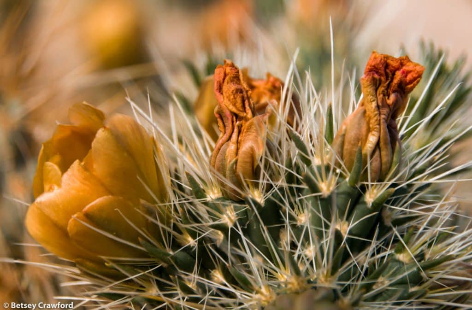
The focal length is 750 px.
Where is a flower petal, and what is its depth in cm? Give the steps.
Position in the image: (138, 150)
Endpoints: (117, 114), (165, 198)
Span in pixels = sqrt((165 - 117)^2 + (198 - 114)^2) = 97 px
Physical span: about 2.1 cm
Depth = focal length * physical span / span in pixels = 750 * 2.1 / 97 = 16.2 cm
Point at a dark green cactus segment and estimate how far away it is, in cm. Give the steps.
Position in the image: (367, 214)
Endpoints: (350, 234), (389, 188)
Span in pixels = sqrt((389 - 350)^2 + (234 - 188)^2) = 60 px
Physical span: about 1.3 cm
Depth = focal length * physical span / span in pixels = 750 * 1.3 / 60 = 16.2 cm
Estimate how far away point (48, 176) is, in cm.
16.2
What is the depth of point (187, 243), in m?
0.17
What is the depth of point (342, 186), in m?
0.16
